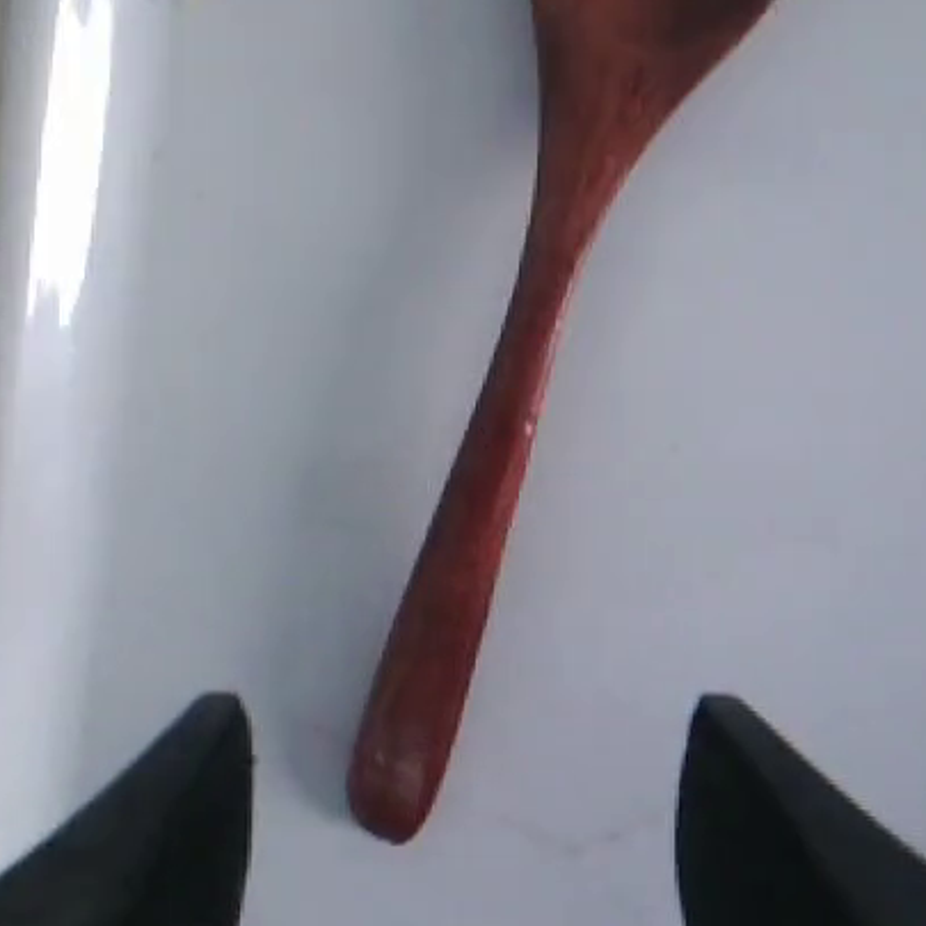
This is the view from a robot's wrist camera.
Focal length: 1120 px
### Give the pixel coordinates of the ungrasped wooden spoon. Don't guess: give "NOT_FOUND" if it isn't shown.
(506, 444)

